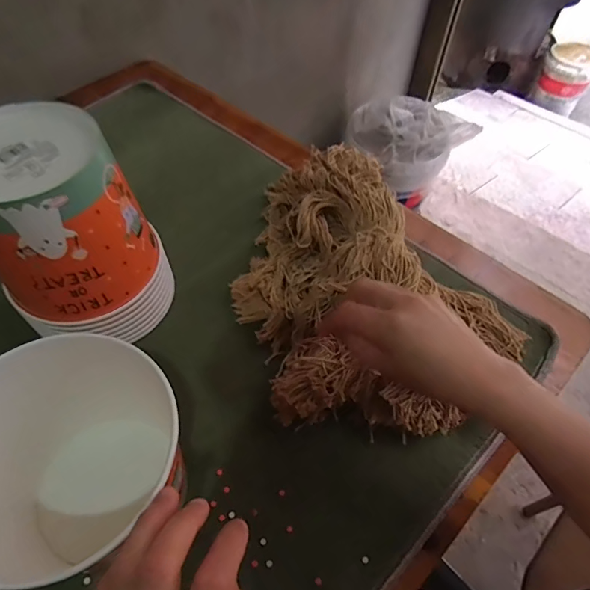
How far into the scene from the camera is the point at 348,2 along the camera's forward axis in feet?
3.812

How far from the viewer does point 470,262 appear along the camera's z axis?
558 mm

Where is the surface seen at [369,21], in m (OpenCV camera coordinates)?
(0.193, -0.713, 1.249)

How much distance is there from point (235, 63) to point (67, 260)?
0.801 meters

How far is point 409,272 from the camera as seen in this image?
16.61 inches

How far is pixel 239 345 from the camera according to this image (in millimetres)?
461

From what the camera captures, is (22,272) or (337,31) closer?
(22,272)

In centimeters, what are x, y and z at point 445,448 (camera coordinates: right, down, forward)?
(14.3, 14.9, 39.9)

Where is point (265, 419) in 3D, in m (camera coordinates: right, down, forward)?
(-0.030, 0.125, 0.410)

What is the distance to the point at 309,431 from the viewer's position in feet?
1.313

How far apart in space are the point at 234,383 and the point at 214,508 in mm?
123

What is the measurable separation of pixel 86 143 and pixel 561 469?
0.454m

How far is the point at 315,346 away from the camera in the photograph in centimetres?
41.8

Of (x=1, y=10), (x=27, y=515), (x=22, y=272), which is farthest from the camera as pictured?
(x=1, y=10)

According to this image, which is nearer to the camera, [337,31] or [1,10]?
[1,10]

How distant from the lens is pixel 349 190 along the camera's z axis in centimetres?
47.6

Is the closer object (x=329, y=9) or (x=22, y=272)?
(x=22, y=272)

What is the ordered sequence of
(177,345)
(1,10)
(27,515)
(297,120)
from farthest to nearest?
1. (297,120)
2. (1,10)
3. (177,345)
4. (27,515)

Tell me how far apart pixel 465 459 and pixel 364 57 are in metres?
1.240

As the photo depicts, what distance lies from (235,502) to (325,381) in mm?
138

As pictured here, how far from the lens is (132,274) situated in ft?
1.362

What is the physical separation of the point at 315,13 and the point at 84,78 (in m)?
0.612

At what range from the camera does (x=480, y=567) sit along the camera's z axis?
36.86 inches
